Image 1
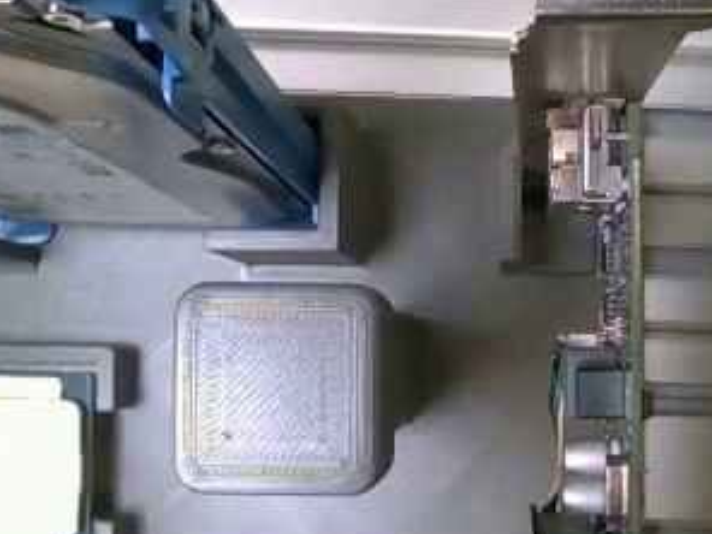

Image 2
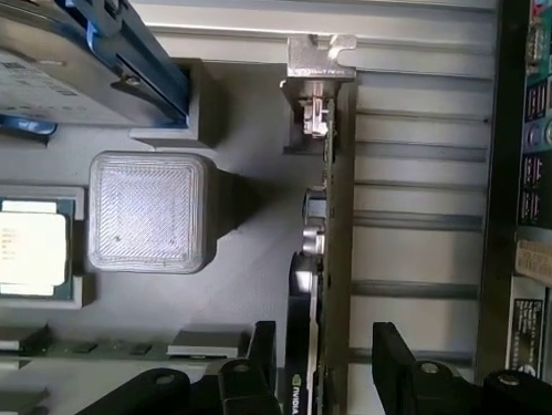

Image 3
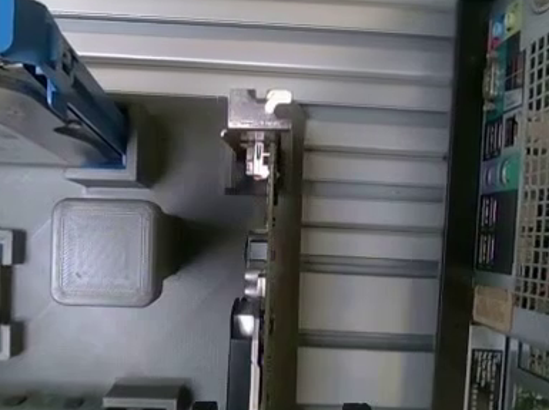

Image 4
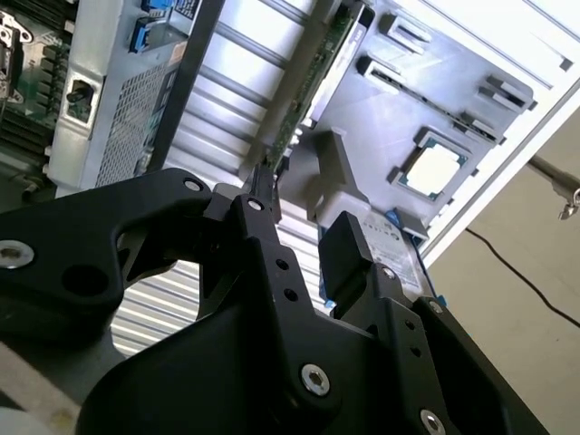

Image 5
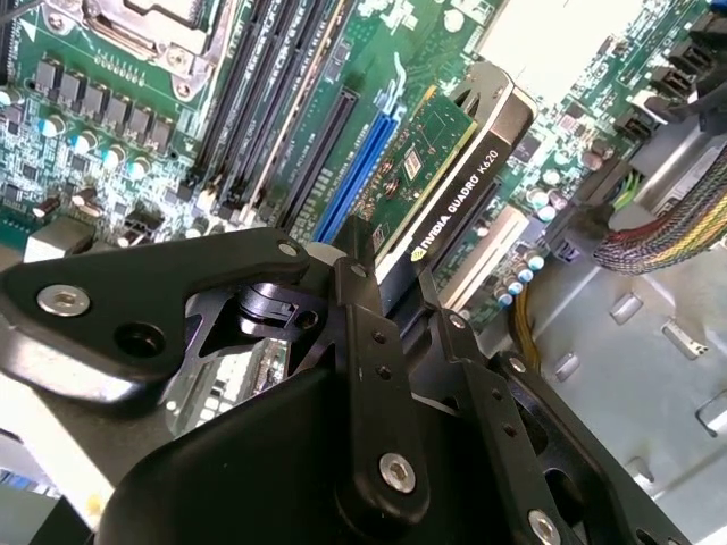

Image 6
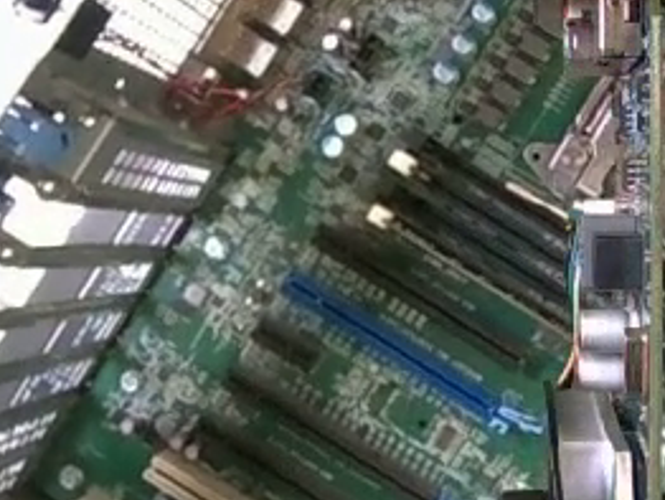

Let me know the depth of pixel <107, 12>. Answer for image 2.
11.5cm

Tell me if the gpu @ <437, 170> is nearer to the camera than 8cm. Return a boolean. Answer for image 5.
false

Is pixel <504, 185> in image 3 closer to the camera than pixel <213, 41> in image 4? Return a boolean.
true

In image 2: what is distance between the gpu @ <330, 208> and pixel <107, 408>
10.2cm

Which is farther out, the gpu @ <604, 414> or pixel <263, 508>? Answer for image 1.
pixel <263, 508>

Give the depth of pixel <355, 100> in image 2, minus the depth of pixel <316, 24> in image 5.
5.2cm

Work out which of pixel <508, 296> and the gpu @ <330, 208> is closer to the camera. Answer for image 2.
the gpu @ <330, 208>

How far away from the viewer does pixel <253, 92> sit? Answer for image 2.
23.9cm

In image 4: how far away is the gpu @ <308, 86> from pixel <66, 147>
17.5cm

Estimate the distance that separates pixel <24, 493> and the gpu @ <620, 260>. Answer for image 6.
30.3cm

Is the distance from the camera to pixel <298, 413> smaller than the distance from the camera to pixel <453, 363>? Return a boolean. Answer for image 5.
true

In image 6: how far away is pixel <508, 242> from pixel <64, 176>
15.8cm

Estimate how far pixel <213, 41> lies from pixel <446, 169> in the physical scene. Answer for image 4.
24.9cm

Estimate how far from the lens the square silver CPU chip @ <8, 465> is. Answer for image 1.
26.5cm

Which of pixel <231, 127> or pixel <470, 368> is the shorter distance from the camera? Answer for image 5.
pixel <470, 368>

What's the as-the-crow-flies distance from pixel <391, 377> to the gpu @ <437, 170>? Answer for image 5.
6.5cm

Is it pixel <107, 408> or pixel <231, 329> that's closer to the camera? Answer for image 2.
pixel <107, 408>

